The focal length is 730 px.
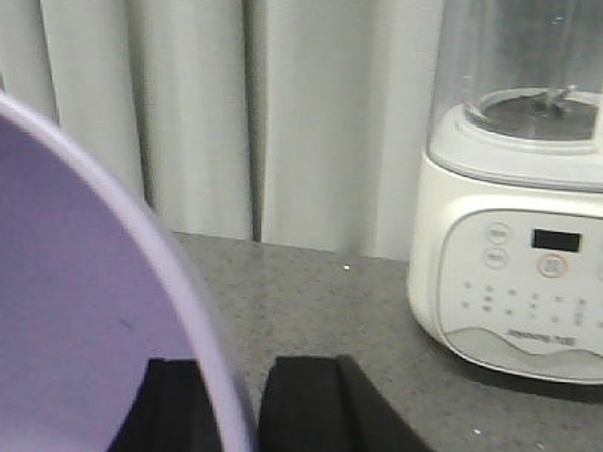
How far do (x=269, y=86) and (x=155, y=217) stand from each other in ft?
2.090

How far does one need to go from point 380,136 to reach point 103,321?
612 millimetres

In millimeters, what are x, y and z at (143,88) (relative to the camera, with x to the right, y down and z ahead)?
(-174, -151, 796)

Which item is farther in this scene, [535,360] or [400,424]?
[535,360]

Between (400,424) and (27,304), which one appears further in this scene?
(27,304)

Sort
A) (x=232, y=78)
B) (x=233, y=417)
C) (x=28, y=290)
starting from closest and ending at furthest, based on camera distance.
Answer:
(x=233, y=417)
(x=28, y=290)
(x=232, y=78)

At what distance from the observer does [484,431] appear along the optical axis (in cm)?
53.1

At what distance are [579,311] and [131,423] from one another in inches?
18.96

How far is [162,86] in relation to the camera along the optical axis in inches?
30.94

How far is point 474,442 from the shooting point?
0.522 meters

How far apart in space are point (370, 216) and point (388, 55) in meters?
0.166

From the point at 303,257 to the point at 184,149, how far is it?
177 mm

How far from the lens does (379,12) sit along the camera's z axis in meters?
0.691

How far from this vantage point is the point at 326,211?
76.9 centimetres

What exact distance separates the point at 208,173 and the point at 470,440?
1.315ft

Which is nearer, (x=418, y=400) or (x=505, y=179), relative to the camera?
(x=505, y=179)

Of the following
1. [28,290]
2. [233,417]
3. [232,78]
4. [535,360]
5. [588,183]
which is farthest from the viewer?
[232,78]

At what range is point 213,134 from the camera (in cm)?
76.7

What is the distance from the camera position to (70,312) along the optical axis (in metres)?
0.141

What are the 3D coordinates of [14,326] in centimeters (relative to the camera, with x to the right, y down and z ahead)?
(-5.9, 2.1, 14.7)

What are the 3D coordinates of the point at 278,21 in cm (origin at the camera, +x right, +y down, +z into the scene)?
(-2.2, -19.3, 69.1)

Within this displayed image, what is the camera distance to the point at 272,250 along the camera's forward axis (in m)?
0.783

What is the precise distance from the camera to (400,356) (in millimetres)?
613
